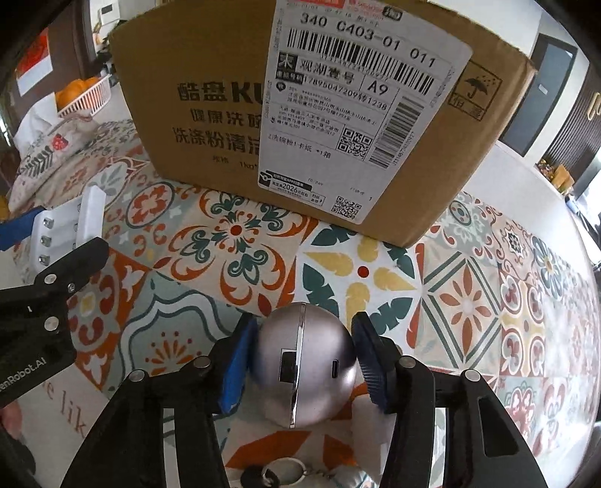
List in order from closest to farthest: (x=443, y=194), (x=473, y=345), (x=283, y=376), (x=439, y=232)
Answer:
(x=283, y=376) < (x=443, y=194) < (x=473, y=345) < (x=439, y=232)

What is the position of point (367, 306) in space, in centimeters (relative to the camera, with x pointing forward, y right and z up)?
(14.0, 4.0, -3.0)

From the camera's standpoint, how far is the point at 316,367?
0.090m

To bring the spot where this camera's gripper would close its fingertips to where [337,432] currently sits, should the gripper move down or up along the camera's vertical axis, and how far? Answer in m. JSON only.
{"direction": "down", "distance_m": 0.061}

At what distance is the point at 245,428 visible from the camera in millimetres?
100

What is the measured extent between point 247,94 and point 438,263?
17.4 cm

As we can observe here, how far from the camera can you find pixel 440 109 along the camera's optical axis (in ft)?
0.226

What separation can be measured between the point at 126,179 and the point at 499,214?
427 mm

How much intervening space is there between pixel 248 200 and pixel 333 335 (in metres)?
0.123

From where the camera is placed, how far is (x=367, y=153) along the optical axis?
10.4 cm

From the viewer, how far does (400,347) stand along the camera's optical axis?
12.8cm

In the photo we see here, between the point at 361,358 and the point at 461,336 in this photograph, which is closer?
the point at 361,358

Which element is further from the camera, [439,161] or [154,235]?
[154,235]

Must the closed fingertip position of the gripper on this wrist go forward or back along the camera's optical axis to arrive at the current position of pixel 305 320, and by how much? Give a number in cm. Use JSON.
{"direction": "back", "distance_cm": 2.8}

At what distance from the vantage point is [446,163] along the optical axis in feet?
0.296

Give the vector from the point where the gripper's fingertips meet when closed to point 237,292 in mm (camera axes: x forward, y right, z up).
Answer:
(9, -42, 16)

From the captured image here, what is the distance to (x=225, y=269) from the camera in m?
0.144

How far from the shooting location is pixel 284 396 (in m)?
0.084

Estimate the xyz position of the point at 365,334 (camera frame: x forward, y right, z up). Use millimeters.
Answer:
(93, 26, -32)

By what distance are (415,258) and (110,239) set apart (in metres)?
0.250

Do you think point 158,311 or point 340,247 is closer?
point 158,311

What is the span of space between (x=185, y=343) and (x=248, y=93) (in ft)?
0.467

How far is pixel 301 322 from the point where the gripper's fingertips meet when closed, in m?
0.030

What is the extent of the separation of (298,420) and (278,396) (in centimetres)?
1.5

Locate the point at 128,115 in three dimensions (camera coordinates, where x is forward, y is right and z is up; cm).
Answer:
(26.2, -31.2, 25.5)

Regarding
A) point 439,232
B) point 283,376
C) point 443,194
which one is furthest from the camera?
point 439,232

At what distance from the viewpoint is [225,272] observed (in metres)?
0.143
